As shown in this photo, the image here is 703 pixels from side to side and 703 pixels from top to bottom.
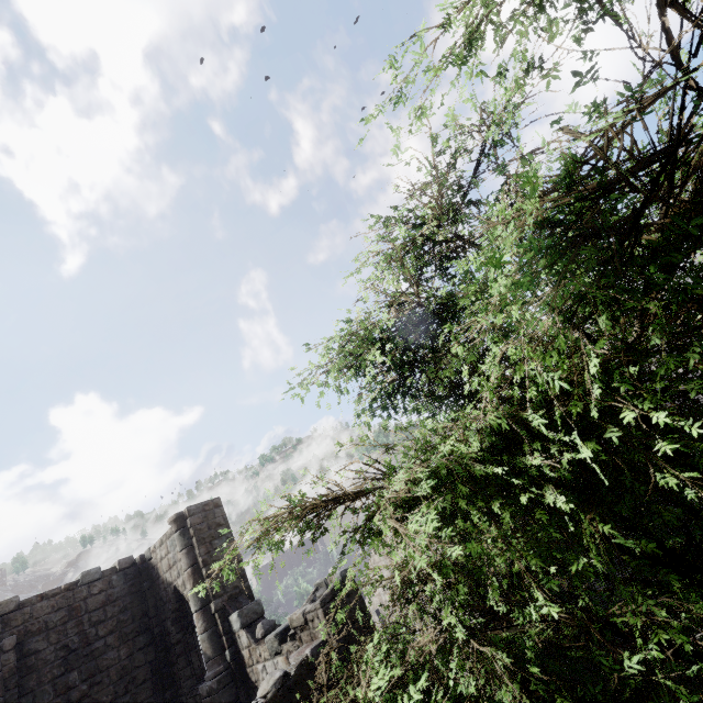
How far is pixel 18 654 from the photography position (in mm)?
11039

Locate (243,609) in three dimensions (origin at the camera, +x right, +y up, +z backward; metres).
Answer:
(-3.27, -7.79, -10.63)

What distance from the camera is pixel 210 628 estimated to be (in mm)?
10711

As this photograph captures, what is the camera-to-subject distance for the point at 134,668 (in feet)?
41.0

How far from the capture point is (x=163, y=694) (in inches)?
493

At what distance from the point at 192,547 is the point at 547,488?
500 inches

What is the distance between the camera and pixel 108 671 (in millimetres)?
12039

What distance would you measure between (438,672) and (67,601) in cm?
1465

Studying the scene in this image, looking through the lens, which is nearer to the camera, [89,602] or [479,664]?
[479,664]

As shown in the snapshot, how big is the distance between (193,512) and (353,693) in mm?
9830

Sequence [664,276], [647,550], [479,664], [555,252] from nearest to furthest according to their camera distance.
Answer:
[555,252] → [664,276] → [647,550] → [479,664]

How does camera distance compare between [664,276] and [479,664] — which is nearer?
[664,276]

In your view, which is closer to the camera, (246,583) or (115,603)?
(246,583)

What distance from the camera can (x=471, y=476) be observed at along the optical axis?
2975 millimetres

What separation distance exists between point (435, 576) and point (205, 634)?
11907 mm

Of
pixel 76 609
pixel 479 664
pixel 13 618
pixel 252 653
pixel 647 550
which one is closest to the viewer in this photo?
pixel 647 550

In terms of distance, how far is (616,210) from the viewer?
1792 millimetres

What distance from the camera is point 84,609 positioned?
12586 mm

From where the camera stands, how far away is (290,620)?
340 inches

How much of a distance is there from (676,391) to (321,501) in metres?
2.77

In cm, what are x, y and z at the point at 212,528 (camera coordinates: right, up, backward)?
(-483, -617, -1223)

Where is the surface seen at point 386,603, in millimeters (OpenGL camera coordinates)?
(2413, -17582, -24516)

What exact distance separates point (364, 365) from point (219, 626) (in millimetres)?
11293
